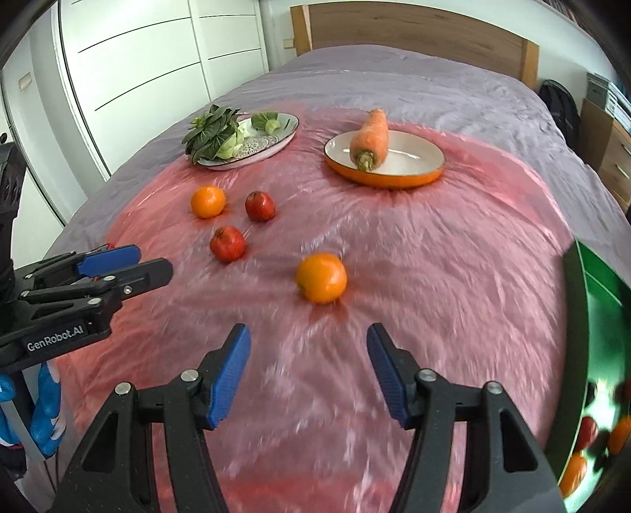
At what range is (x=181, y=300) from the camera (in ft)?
0.621

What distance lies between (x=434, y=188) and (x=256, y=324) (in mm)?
243

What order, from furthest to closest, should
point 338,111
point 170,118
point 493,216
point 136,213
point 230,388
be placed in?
point 170,118 → point 338,111 → point 136,213 → point 493,216 → point 230,388

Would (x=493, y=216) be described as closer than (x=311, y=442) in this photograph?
No

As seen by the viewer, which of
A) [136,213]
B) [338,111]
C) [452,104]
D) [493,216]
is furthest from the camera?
[452,104]

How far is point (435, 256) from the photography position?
0.596 ft

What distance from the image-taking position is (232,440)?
117mm

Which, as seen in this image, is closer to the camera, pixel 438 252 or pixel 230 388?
pixel 230 388

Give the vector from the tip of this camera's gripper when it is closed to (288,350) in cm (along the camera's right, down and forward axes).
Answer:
(-1.5, 2.1, 2.6)

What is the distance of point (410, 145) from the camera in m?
0.312

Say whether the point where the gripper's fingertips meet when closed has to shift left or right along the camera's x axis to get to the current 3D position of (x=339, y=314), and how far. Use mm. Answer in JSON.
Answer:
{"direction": "right", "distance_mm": 21}

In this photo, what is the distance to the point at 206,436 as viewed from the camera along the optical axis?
11.8 cm

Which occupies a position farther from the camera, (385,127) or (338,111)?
(338,111)

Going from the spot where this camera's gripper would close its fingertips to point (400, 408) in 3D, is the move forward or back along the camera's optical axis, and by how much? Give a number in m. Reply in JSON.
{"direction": "back", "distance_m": 0.063}

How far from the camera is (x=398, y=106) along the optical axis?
0.445 meters

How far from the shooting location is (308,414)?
126 millimetres

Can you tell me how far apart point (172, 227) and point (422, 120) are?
481 millimetres

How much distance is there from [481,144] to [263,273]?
353 millimetres

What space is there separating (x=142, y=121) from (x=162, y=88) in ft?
0.630

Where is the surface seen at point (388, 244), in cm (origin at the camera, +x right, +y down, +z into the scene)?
(6.7, -1.7, 19.6)

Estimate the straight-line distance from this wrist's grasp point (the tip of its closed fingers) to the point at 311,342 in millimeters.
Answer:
32

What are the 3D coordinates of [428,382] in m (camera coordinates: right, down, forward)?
(0.041, 0.040, 0.068)

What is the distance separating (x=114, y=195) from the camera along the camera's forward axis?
1.175 ft

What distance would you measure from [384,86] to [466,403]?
80.9 cm

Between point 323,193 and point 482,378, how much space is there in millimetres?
235

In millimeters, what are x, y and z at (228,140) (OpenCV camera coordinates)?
(-123, -191, 325)

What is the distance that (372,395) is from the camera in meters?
0.128
